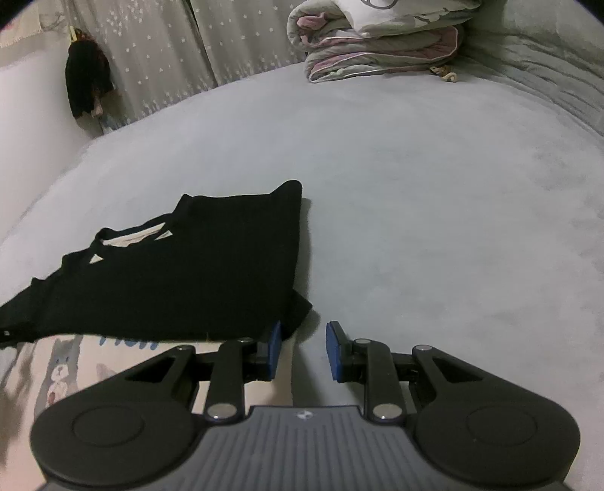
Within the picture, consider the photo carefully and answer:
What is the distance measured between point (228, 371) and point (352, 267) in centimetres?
14.7

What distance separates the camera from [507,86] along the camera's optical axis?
396 mm

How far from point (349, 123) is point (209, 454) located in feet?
1.469

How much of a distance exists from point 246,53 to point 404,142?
7.423ft

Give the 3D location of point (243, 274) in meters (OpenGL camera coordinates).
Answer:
(-0.045, -0.010, -0.214)

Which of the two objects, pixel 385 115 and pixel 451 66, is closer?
pixel 385 115

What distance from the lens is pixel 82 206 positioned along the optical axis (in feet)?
1.693

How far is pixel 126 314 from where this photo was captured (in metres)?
0.222

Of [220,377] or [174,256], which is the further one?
[174,256]

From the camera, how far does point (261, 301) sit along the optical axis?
191 mm

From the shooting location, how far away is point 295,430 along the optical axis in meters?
0.051

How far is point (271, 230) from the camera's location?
242 millimetres

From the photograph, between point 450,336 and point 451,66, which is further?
point 451,66

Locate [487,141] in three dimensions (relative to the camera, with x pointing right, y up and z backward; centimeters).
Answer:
(23.6, 15.4, -27.9)

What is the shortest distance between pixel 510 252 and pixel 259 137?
0.413 metres

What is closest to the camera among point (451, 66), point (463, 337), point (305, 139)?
point (463, 337)

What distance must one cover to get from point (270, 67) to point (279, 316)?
7.932ft

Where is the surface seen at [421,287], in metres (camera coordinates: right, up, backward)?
(0.081, -0.018, -0.180)

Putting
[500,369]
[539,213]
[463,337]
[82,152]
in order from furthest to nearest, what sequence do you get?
[82,152] > [539,213] > [463,337] > [500,369]

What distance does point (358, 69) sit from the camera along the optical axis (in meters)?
0.648

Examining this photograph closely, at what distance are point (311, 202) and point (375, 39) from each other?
2.177 feet

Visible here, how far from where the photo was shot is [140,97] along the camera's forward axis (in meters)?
2.007

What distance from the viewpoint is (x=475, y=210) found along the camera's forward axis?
21.2cm
